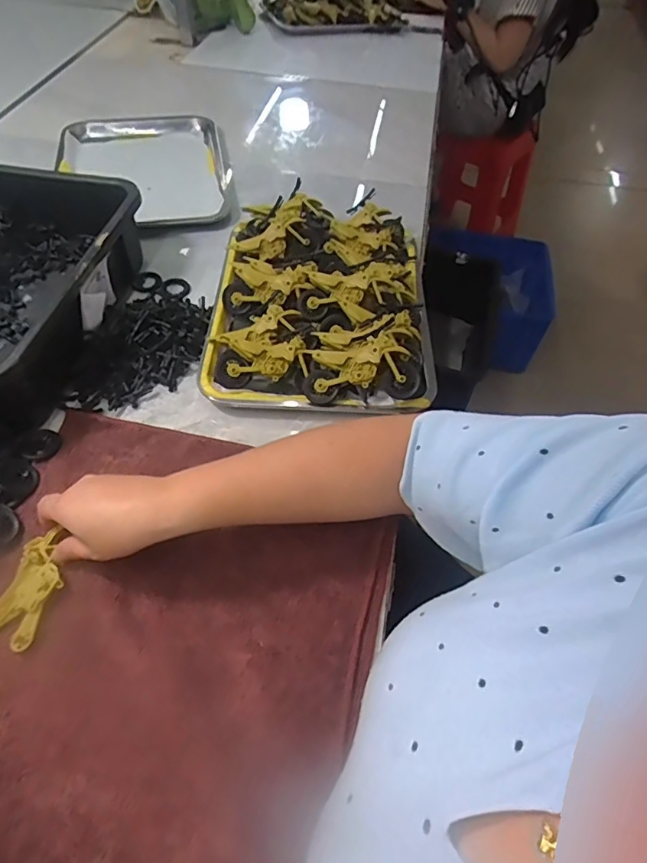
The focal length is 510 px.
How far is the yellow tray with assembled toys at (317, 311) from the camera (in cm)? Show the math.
Opposite edges: (200, 363), (433, 363)
Physical span ≈ 28.3 cm
Span in pixels = 433 - 200 = 233 px
Depth = focal length · physical span / span in pixels = 510 · 28.3 / 233 = 61.9 cm
